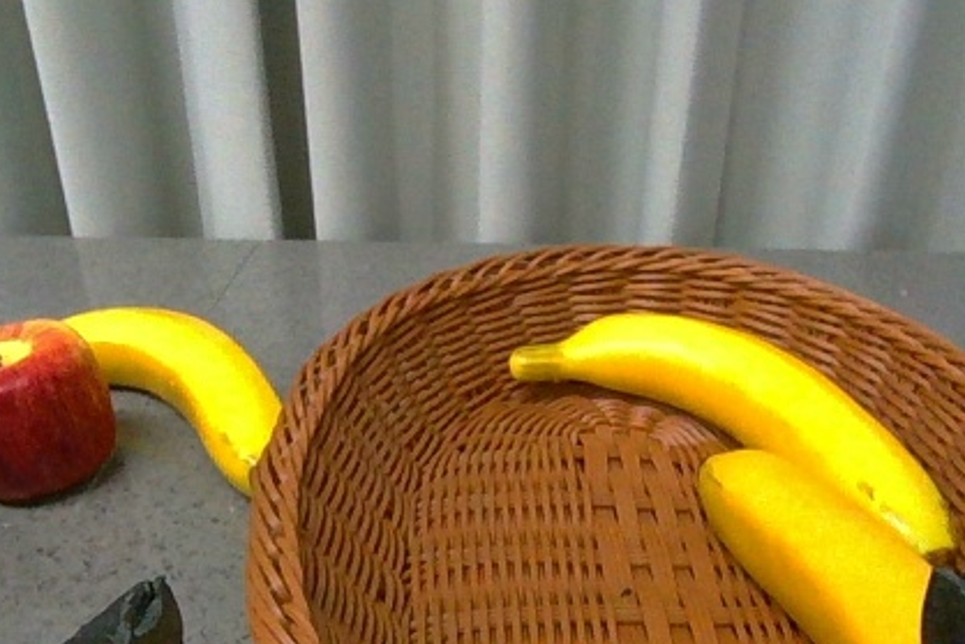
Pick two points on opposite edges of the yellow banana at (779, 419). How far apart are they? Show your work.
Real size ≈ 16.1 cm
Edge pixels: (577, 331), (935, 487)
Size in the image = √((935 - 577)² + (487 - 331)²) = 391 px
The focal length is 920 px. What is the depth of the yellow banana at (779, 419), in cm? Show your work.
Distance = focal length × real size / size in the image = 920 × 16.1 / 391 = 37.9 cm
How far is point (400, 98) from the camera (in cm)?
62.1
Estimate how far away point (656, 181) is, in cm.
62.7
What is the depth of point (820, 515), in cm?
29.3
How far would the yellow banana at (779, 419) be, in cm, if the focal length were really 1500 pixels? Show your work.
Distance = focal length × real size / size in the image = 1500 × 16.1 / 391 = 61.8 cm
